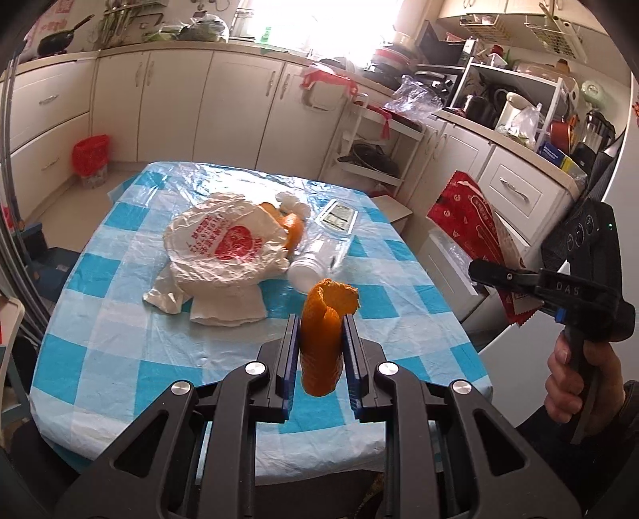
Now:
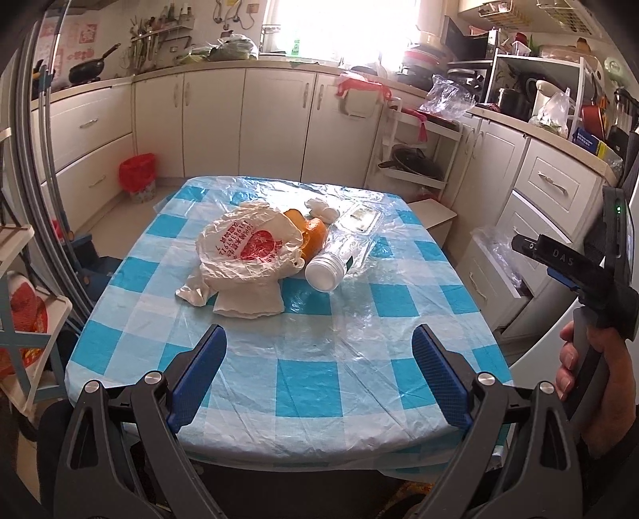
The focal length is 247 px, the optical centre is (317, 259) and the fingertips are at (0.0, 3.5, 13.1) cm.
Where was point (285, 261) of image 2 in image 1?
[270, 262]
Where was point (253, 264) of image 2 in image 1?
[233, 264]
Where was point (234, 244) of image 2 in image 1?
[207, 241]
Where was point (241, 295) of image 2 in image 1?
[219, 299]
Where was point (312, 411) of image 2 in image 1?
[315, 423]
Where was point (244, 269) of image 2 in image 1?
[223, 270]
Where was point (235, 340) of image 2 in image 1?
[219, 352]
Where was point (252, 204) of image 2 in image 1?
[226, 195]
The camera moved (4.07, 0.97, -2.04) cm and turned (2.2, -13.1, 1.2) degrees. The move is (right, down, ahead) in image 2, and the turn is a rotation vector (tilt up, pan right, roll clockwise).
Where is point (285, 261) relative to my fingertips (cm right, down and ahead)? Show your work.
Match in image 1: (270, 262)
Lens distortion: small
Without the rotation = (270, 262) rotated by (-2.2, 13.1, -1.2) degrees = (327, 272)
Disparity in x = 327 − 285 = 42 px
Pixels from centre = 327 − 317 = 10 px
Depth = (focal length × move right − pixels from centre × move ahead) / disparity = (247 × 4.07 − 10 × (-2.04)) / 42 = (1005.29 − (-20.4)) / 42 = 1025.69 / 42 = 24.4 cm
Right of the camera = (x − centre x) × depth / focal length = (285 − 317) × 24.4 / 247 = -3.2 cm
Down from the camera = (y − centre y) × depth / focal length = (261 − 259) × 24.4 / 247 = 0.2 cm
Offset = (right, down, depth) − fingertips = (-3.2, 0.2, 24.4) − (0.0, 3.5, 13.1) = (-3.2, -3.3, 11.3) cm
Between the fingers? no
